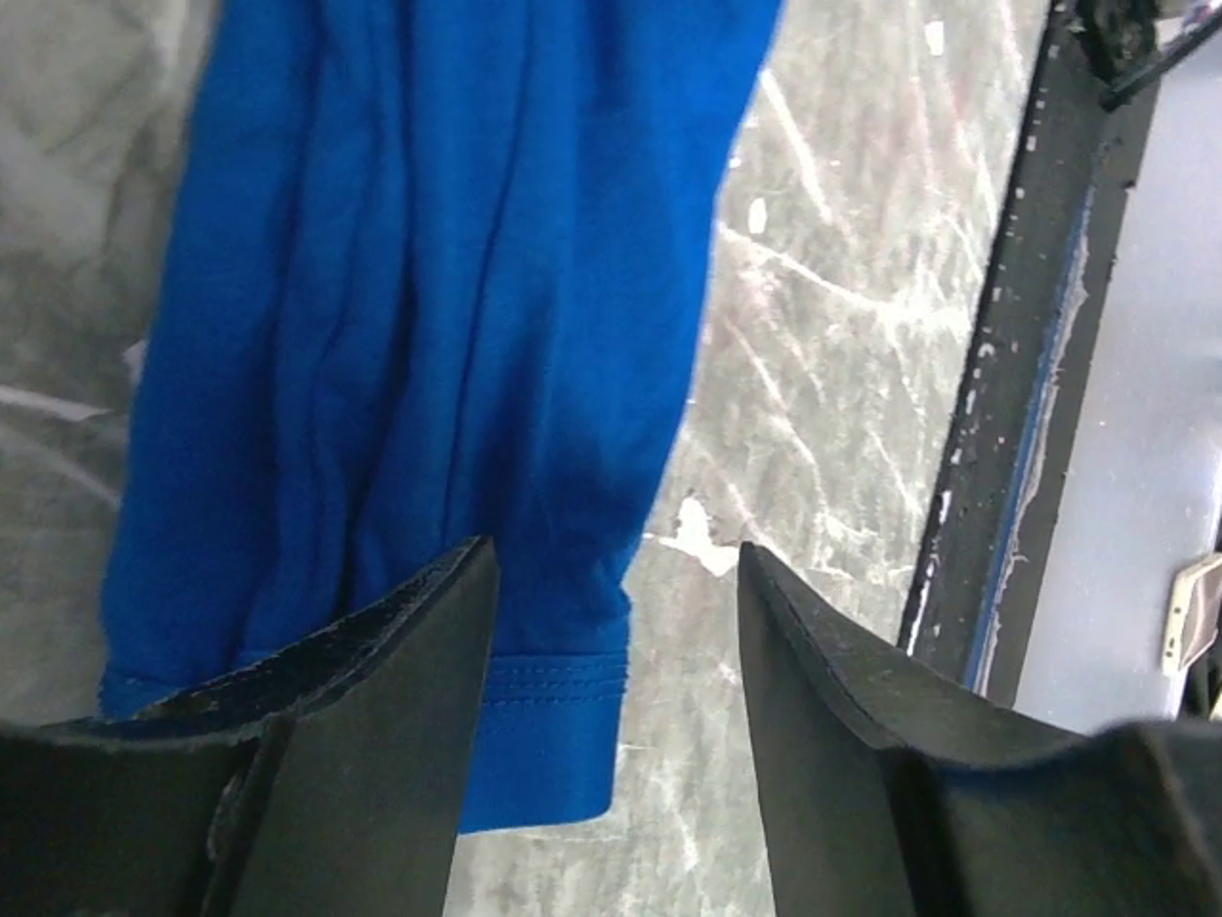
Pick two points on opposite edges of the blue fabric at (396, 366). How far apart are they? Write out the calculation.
Physical size ≈ 9.2 cm
Edges: (159, 316), (676, 426)
Apparent size = √((676 - 159)² + (426 - 316)²) = 529 px
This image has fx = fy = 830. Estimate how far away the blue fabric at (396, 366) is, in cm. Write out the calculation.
Depth = focal length × physical size / apparent size = 830 × 9.2 / 529 = 14.4 cm
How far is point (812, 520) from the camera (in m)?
0.25
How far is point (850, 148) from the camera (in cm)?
23.3
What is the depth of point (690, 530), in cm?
20.8
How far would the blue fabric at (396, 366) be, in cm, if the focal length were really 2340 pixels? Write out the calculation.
Depth = focal length × physical size / apparent size = 2340 × 9.2 / 529 = 40.7 cm
